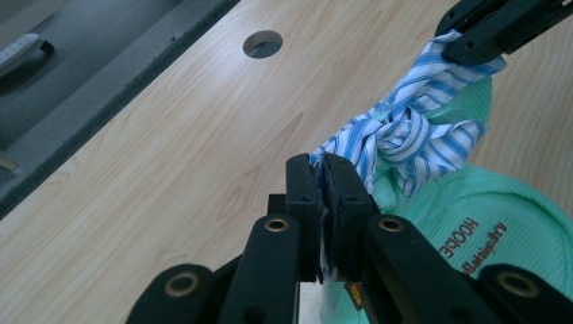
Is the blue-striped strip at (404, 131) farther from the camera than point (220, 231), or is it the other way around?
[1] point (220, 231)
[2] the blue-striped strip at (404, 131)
1
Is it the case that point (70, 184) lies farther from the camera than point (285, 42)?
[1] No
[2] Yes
1
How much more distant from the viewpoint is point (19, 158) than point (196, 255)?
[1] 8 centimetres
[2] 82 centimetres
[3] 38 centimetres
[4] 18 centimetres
2
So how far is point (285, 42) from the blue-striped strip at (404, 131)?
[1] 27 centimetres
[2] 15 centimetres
1
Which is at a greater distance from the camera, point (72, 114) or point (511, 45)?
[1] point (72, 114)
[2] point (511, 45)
1
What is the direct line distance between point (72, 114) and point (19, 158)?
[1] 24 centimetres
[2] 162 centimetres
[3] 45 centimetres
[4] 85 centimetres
1
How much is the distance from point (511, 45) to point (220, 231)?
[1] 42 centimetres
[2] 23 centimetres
2
